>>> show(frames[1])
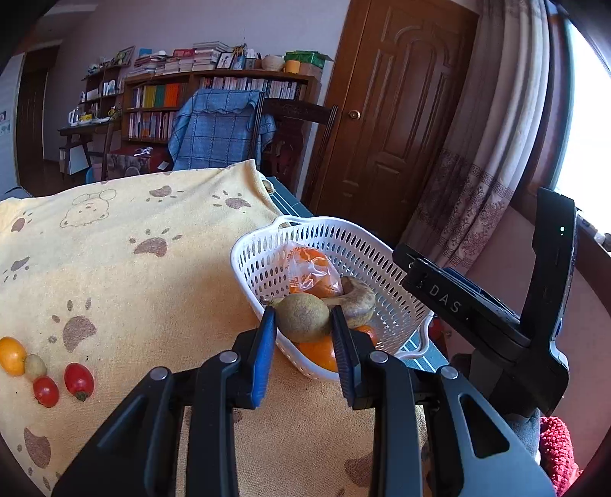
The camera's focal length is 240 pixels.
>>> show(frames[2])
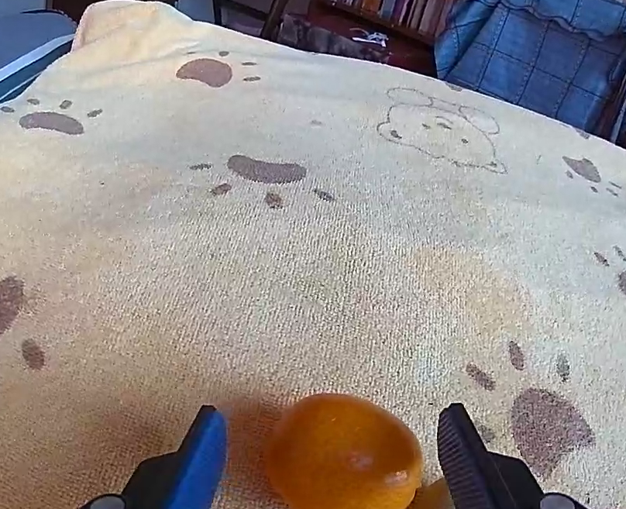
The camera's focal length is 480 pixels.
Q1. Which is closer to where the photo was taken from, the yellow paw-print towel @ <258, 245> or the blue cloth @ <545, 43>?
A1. The yellow paw-print towel

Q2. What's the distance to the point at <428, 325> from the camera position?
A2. 191 mm

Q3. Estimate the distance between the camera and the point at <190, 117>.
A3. 287 mm

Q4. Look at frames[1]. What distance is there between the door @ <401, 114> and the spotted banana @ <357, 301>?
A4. 1447 mm

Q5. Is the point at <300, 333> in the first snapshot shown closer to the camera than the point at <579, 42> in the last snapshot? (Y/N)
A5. Y

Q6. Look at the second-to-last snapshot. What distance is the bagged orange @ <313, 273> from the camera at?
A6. 202 mm

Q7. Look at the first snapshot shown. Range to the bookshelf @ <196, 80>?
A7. 1111 mm

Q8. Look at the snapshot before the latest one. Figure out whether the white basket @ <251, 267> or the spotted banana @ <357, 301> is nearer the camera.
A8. The spotted banana

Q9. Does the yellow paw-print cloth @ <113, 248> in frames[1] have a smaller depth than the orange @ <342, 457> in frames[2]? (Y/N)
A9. N

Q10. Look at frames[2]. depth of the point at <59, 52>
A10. 390 mm

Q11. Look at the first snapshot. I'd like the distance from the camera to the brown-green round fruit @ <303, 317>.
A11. 108 mm

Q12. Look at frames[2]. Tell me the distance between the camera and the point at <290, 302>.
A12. 184 mm

